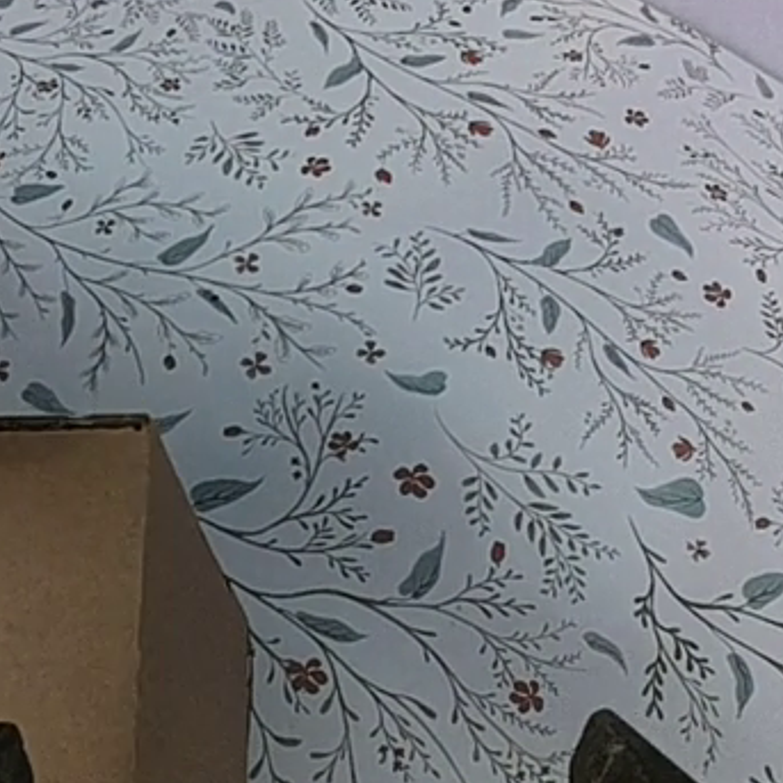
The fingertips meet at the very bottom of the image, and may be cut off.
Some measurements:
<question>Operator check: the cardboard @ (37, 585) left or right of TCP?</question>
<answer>left</answer>
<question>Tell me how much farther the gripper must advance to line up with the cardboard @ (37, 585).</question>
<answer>3.3 cm</answer>
